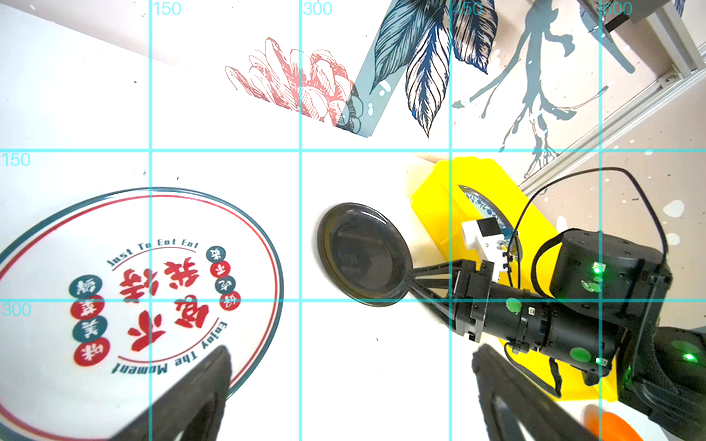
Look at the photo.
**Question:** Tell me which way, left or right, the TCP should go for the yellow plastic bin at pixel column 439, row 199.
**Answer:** right

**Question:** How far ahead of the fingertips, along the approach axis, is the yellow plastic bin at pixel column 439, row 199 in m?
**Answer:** 0.335

